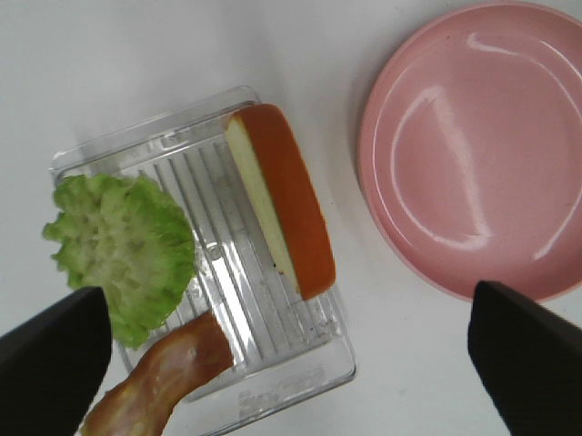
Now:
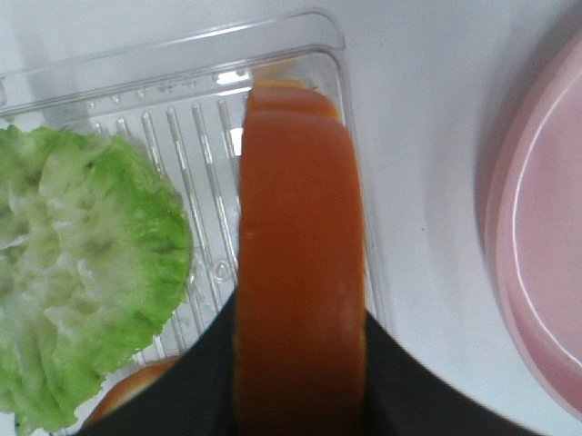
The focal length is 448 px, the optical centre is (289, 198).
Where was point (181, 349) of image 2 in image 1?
[195, 314]
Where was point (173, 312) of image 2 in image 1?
[187, 285]
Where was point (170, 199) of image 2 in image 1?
[176, 211]
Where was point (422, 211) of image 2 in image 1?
[332, 193]
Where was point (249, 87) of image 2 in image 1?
[214, 136]
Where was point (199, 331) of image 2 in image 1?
[206, 299]
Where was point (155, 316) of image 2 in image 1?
[175, 289]
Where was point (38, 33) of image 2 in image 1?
[84, 124]
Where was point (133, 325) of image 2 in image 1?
[162, 298]
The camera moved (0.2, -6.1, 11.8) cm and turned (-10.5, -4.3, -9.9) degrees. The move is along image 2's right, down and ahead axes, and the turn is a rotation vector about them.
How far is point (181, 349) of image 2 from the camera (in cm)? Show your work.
In image 1: (195, 314)
Lens distortion: small
Corrected for the turn = (195, 314) rotated by (10.5, 4.3, 9.9) degrees = (221, 215)
Disparity in y = 215 - 349 = -134 px
Pixels from centre = 215 - 198 = 17 px
Depth = (focal length × move down - pixels from centre × move ahead) / disparity = (448 × (-6.1) - 17 × 11.8) / (-134) = (-2732.8 - 200.6) / (-134) = -2933.4 / (-134) = 21.9 cm
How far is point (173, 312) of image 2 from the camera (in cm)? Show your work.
In image 1: (187, 285)
Lens distortion: small
Corrected for the turn = (187, 285) rotated by (10.5, 4.3, 9.9) degrees = (217, 186)
Disparity in y = 186 - 312 = -126 px
Pixels from centre = 186 - 198 = -12 px
Depth = (focal length × move down - pixels from centre × move ahead) / disparity = (448 × (-6.1) - (-12) × 11.8) / (-126) = (-2732.8 - (-141.6)) / (-126) = -2591.2 / (-126) = 20.6 cm
